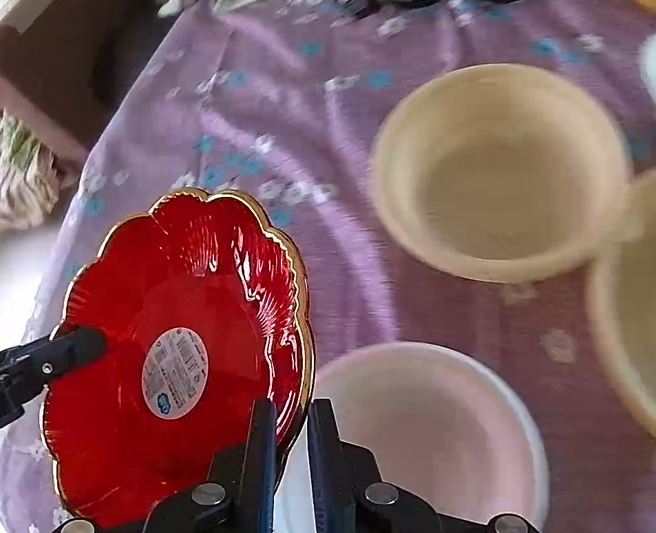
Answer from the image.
Point to a pale pink bowl. It may not be in the frame, in which case answer can't see it.
Answer:
(x=428, y=430)
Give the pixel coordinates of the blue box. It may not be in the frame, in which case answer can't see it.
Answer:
can't see it
